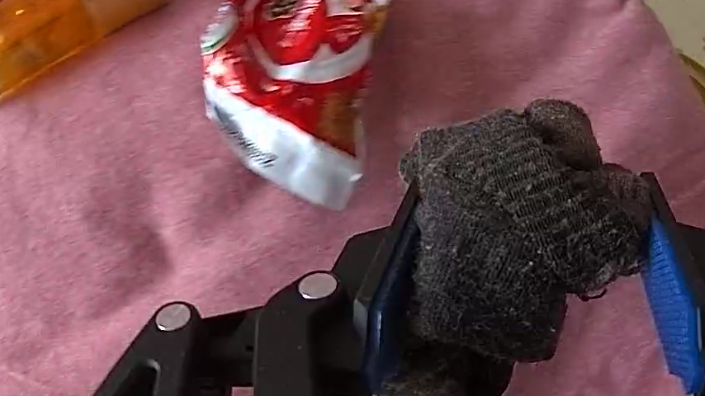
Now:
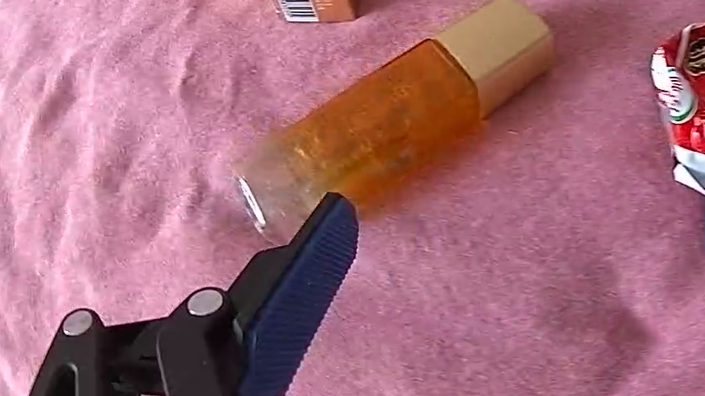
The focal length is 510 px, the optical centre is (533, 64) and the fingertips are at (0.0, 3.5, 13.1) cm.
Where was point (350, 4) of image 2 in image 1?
out of view
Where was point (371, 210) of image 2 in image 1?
[15, 96]
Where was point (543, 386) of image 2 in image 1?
[74, 275]
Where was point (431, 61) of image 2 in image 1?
out of view
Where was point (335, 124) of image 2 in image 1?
out of view
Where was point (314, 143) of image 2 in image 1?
out of view
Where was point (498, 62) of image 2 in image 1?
out of view
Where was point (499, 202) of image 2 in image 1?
[88, 105]
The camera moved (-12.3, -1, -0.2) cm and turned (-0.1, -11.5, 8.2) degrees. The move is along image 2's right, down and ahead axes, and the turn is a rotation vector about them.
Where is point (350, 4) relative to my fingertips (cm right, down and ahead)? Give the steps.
Match in image 1: out of view, so can't triangulate
Depth by eye ≈ 19.7 cm
Right of the camera ≈ -7.4 cm
Down from the camera ≈ -2.4 cm
From the fingertips = (right, down, depth) - fingertips = (-7.4, -2.4, 19.7) - (0.0, 3.5, 13.1) = (-7.4, -5.9, 6.6) cm
Between the fingers? no
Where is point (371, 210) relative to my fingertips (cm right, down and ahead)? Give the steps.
Match in image 1: (15, 96)
Lens distortion: too large to triangulate
Depth by eye ≈ 16.4 cm
Right of the camera ≈ -5.6 cm
Down from the camera ≈ 5.0 cm
From the fingertips = (right, down, depth) - fingertips = (-5.6, 5.0, 16.4) - (0.0, 3.5, 13.1) = (-5.6, 1.5, 3.3) cm
Between the fingers? no
